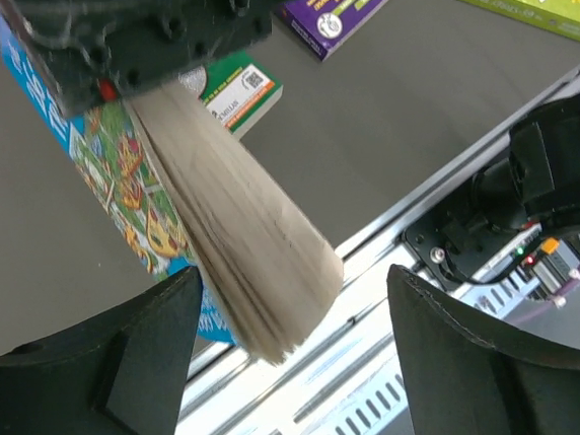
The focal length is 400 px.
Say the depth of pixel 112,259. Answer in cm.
~33.2 centimeters
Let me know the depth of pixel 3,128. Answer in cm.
~34.1 centimeters
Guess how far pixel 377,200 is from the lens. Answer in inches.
~14.5 inches
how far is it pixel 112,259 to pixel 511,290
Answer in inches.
~14.1 inches
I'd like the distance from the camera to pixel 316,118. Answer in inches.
~14.8 inches
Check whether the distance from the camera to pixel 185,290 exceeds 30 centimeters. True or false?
false
